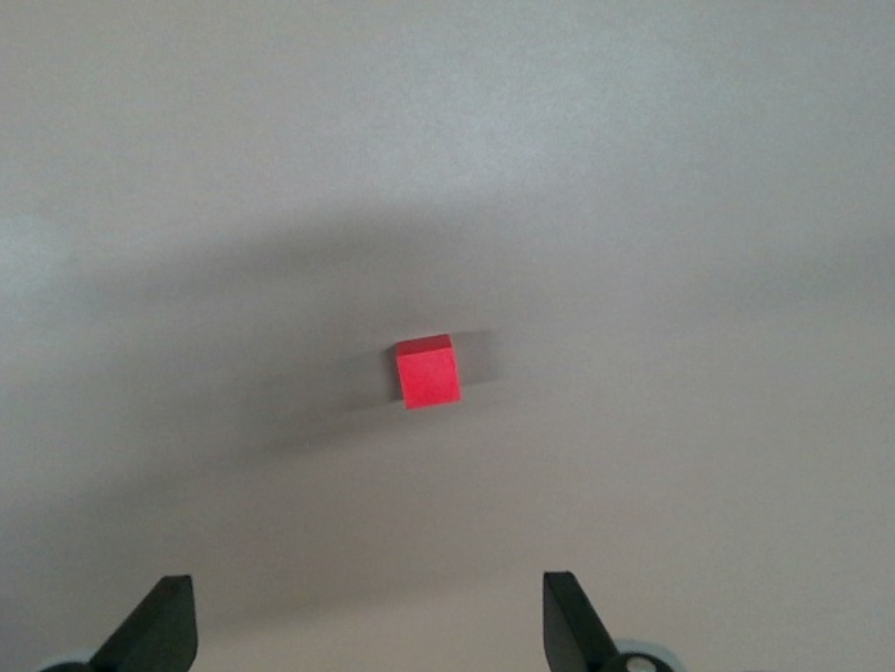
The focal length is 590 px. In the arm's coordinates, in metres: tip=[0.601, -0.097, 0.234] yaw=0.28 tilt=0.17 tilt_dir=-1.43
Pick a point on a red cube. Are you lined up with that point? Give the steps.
Red cube: at (425, 359)
Spot straight below the gripper: (395, 371)
Gap right in the picture ~ 0.018 m
Gap up in the picture ~ 0.007 m
Picture right, in the arm's axes = (cos(yaw), sin(yaw)) = (cos(0.28), sin(0.28)) = (0.961, 0.276)
Picture up, in the arm's axes = (-sin(yaw), cos(yaw)) = (-0.276, 0.961)
Move = gap right * picture right + gap up * picture up = 0.018 * (0.961, 0.276) + 0.007 * (-0.276, 0.961) = (0.015, 0.012) m
Target = tip + move = (0.601, -0.097) + (0.015, 0.012) = (0.616, -0.085) m
Length of the move = sqrt(0.015**2 + 0.012**2) = 0.019 m
Lined up (within 0.02 m)? 0.019 < 0.02, so yes
